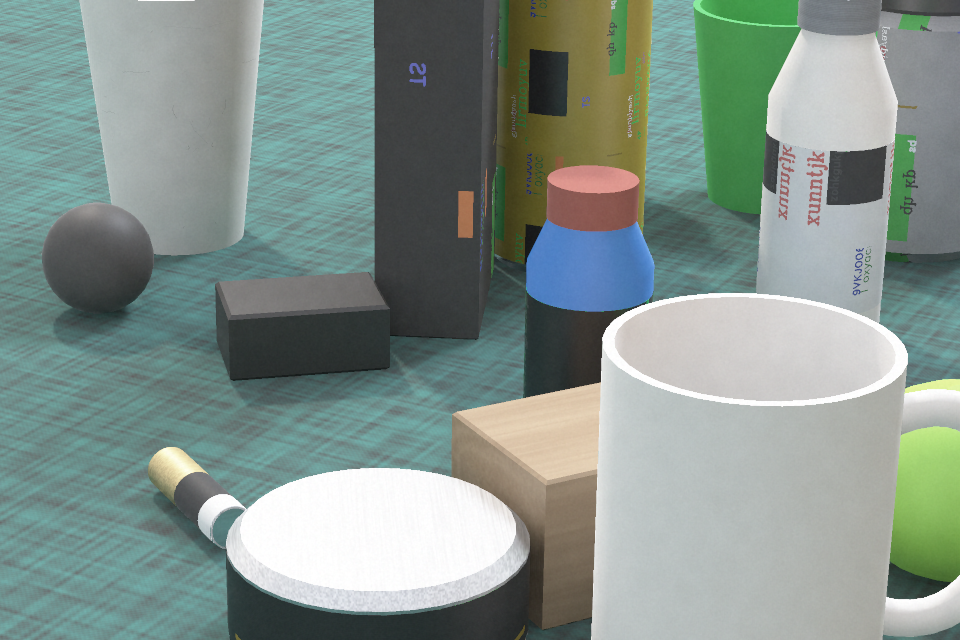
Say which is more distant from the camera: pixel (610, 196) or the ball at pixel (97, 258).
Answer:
the ball at pixel (97, 258)
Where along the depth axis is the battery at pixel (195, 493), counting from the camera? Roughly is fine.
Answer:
70 centimetres
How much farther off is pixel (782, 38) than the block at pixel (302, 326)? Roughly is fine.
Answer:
15 centimetres
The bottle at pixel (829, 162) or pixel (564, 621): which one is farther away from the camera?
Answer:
the bottle at pixel (829, 162)
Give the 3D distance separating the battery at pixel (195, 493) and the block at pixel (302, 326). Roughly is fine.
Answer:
13 centimetres
